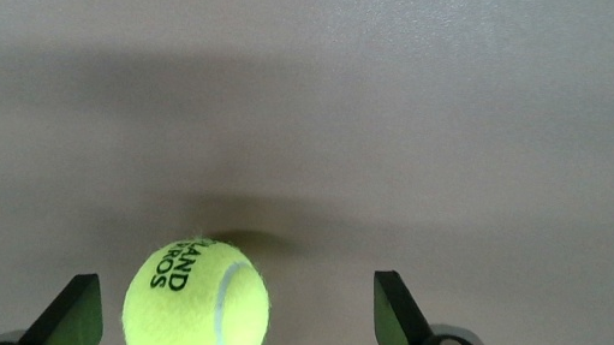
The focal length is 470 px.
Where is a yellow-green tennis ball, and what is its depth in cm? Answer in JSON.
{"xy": [195, 317], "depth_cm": 19.1}
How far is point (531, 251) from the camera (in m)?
0.24
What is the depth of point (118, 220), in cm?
25.0
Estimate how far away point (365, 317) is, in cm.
25.0
